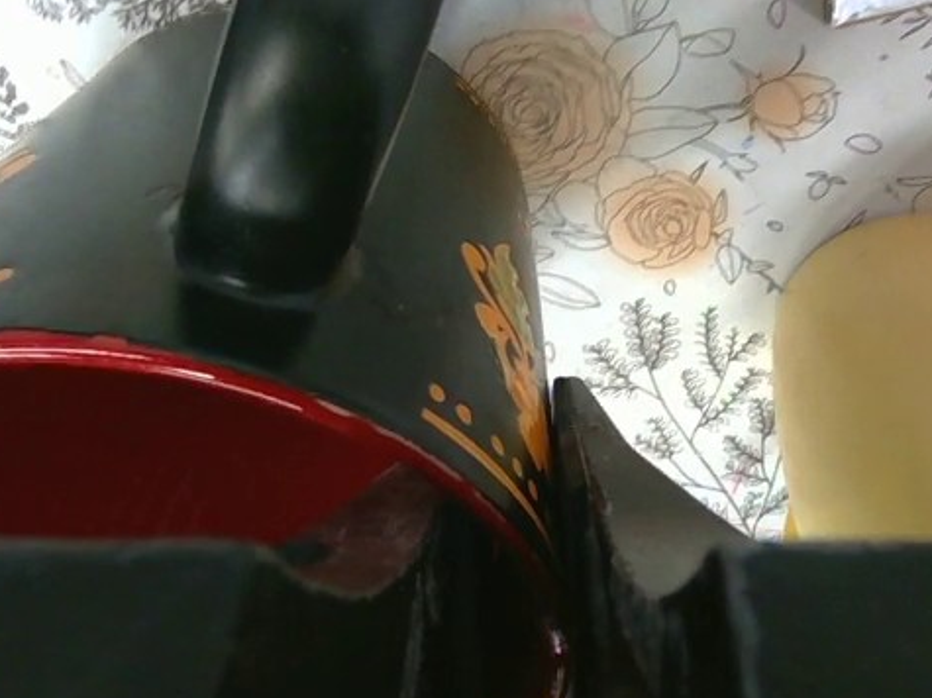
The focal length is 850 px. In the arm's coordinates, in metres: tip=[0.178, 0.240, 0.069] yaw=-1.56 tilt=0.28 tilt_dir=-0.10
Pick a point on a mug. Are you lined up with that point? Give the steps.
Mug: at (201, 320)
Where the gripper would land: (519, 220)
Gap right in the picture ≈ -0.030 m
Gap up in the picture ≈ 0.053 m (measured in the arm's xy plane; from this camera angle, the point appears below the landing spot)
Picture right, in the arm's axes = (cos(yaw), sin(yaw)) = (cos(-1.56), sin(-1.56)) = (0.011, -1.000)
Picture up, in the arm's axes = (-sin(yaw), cos(yaw)) = (1.000, 0.011)
Move = gap right · picture right + gap up · picture up = -0.030 · (0.011, -1.000) + 0.053 · (1.000, 0.011) = (0.053, 0.031) m
Target = tip + move = (0.178, 0.240) + (0.053, 0.031) = (0.231, 0.271) m
Length of the move = √(0.053² + 0.031²) = 0.061 m
Lined up (within 0.02 m)? 0.061 ≥ 0.02, so no
